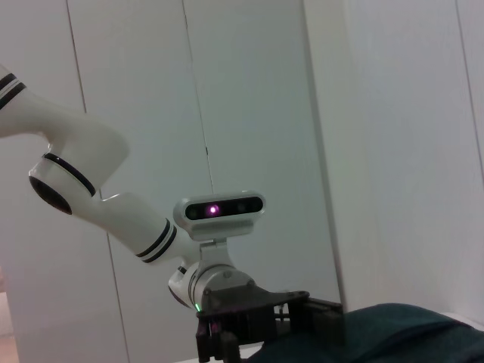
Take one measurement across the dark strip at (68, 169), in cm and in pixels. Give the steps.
True span ≈ 6.6 cm
Edges: (47, 152), (95, 191)
Apparent span = √((95 - 47)² + (191 - 152)²) = 62 px
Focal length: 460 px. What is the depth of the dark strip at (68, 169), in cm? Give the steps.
Depth = focal length × true span / apparent span = 460 × 6.6 / 62 = 49.0 cm
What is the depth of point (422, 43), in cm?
73.0
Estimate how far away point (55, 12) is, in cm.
116.6
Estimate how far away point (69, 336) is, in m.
1.290
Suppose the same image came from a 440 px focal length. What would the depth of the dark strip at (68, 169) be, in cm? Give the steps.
Depth = focal length × true span / apparent span = 440 × 6.6 / 62 = 46.8 cm
